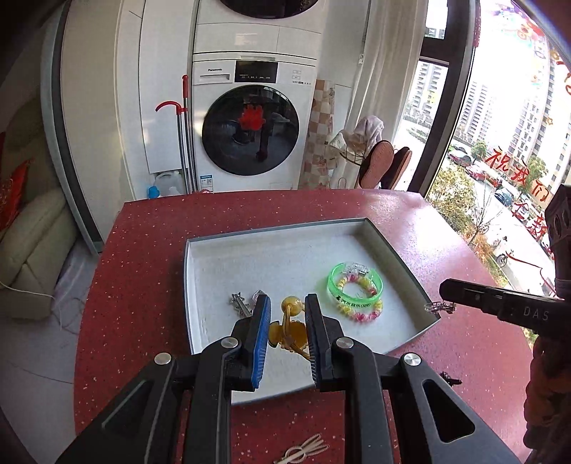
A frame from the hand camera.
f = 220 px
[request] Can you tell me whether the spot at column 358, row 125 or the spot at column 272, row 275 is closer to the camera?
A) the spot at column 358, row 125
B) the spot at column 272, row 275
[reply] B
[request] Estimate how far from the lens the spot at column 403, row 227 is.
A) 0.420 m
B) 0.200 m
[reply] A
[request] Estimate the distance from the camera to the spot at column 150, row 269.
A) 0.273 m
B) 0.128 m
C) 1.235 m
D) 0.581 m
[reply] A
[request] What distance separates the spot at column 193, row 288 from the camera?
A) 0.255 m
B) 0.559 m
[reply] A
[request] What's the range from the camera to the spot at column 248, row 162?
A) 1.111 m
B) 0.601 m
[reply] A
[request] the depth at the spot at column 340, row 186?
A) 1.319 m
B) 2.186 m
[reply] A
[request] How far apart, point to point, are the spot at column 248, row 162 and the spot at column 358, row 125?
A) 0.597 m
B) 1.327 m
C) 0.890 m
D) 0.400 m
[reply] A
